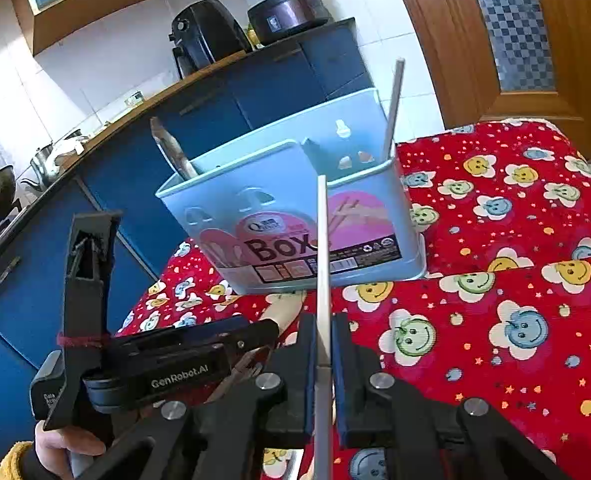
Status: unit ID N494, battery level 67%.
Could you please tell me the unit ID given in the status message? The unit ID is N494.
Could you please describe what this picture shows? A robotic gripper holds a thin, upright utensil in front of a light blue plastic basket on a table with a red smiley-flower tablecloth, in a kitchen with blue cabinets.
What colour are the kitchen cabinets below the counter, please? Dark blue
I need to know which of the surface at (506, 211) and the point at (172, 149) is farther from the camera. The point at (172, 149).
